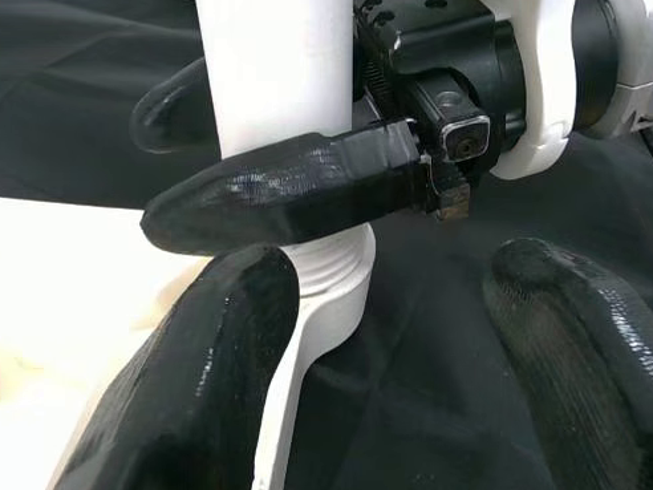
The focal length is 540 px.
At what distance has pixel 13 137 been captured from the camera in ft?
0.99

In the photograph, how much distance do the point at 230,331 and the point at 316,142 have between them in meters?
0.07

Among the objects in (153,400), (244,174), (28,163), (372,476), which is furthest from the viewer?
(28,163)

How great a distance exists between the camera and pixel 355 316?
0.650ft

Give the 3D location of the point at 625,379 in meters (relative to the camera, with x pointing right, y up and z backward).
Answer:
(0.034, -0.015, -0.060)

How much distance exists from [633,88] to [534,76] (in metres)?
0.04

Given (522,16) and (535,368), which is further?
(522,16)

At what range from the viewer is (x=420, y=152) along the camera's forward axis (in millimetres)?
129

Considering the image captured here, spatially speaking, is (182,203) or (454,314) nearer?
(182,203)

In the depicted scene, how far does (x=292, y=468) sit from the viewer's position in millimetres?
183

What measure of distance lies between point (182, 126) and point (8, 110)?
21.8 cm

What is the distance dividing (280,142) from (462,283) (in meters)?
0.13

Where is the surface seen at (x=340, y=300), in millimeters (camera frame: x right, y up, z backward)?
(5, -19, -183)

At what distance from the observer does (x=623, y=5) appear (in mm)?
140

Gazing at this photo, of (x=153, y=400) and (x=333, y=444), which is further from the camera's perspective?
(x=333, y=444)

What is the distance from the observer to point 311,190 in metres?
0.12

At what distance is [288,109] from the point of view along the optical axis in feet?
0.44

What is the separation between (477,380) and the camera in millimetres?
199

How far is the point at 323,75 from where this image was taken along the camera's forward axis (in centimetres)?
13.3

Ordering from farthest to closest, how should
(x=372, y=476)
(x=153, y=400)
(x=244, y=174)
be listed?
(x=372, y=476), (x=244, y=174), (x=153, y=400)

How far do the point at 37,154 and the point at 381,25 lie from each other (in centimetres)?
22.9

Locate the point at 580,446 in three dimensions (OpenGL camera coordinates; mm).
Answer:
(32, -25, -66)

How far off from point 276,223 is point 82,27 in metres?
0.35
